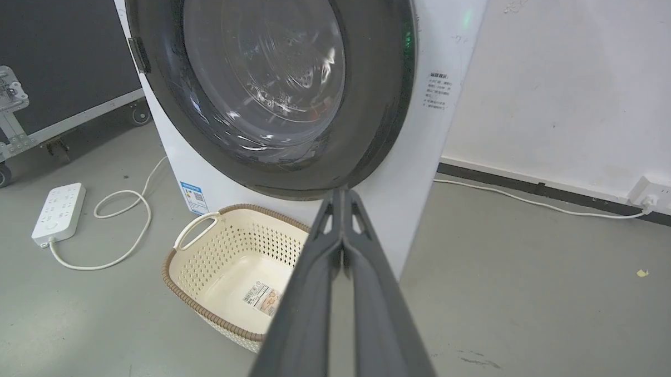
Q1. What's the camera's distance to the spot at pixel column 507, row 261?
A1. about 28.7 in

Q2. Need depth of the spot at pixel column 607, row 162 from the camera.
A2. about 31.6 in

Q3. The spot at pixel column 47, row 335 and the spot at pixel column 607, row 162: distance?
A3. about 59.9 in

